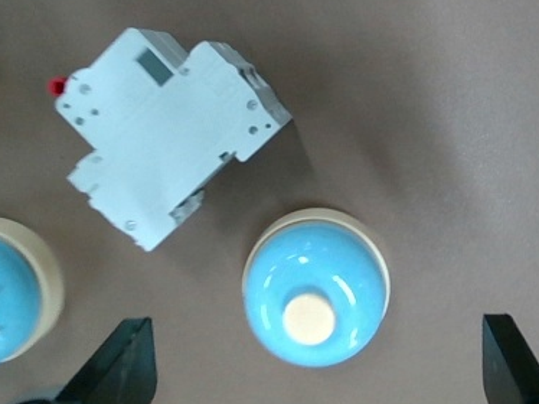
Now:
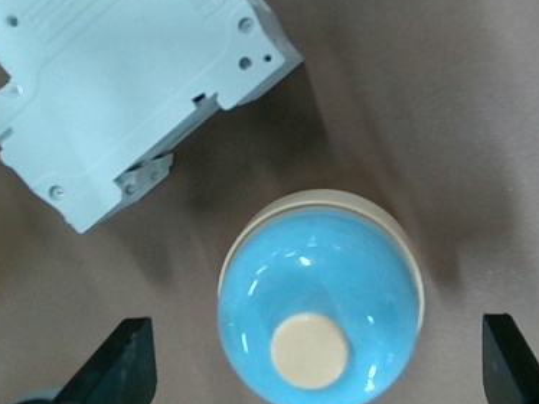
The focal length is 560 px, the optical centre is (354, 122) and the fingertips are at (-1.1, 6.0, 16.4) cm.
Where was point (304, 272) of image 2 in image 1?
[303, 268]
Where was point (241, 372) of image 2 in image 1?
[263, 340]
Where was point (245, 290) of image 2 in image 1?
[263, 283]
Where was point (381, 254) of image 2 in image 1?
[355, 252]
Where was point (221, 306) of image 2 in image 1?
[246, 295]
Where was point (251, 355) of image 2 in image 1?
[270, 327]
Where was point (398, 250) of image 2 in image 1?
[367, 248]
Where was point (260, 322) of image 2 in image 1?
[274, 304]
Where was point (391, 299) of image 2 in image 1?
[364, 282]
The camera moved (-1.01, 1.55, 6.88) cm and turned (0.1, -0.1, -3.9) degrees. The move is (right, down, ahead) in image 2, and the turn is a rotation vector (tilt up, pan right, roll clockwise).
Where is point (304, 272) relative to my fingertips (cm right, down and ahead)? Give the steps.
Match in image 1: (303, 268)
Lens distortion: small
Corrected for the turn = (303, 268) rotated by (-0.1, 0.1, 3.9) degrees = (294, 265)
Parallax in x = 294 − 304 = -10 px
Pixels from centre = 294 − 354 = -60 px
Depth = (focal length × move right − pixels from centre × move ahead) / parallax = (560 × (-1.01) − (-60) × 6.88) / (-10) = (-565.6 − (-412.8)) / (-10) = -152.8 / (-10) = 15.3 cm
Right of the camera = (x − centre x) × depth / focal length = (304 − 354) × 15.3 / 560 = -1.4 cm
Down from the camera = (y − centre y) × depth / focal length = (272 − 122) × 15.3 / 560 = 4.1 cm
Offset = (right, down, depth) − fingertips = (-1.4, 4.1, 15.3) − (-1.1, 6.0, 16.4) = (-0.3, -1.9, -1.1) cm
Between the fingers? no
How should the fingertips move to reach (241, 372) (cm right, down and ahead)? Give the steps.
Match in image 1: (263, 340)
Lens distortion: small
Corrected for the turn = (263, 340) rotated by (-0.1, 0.1, 3.9) degrees = (249, 334)
Parallax in y = 334 − 372 = -38 px
Pixels from centre = 334 − 122 = 212 px
Depth = (focal length × move down − pixels from centre × move ahead) / parallax = (560 × 1.55 − 212 × 6.88) / (-38) = (868 − 1458.56) / (-38) = -590.56 / (-38) = 15.5 cm
Right of the camera = (x − centre x) × depth / focal length = (241 − 354) × 15.5 / 560 = -3.1 cm
Down from the camera = (y − centre y) × depth / focal length = (372 − 122) × 15.5 / 560 = 6.9 cm
Offset = (right, down, depth) − fingertips = (-3.1, 6.9, 15.5) − (-1.1, 6.0, 16.4) = (-2.0, 0.9, -0.9) cm
Between the fingers? maybe
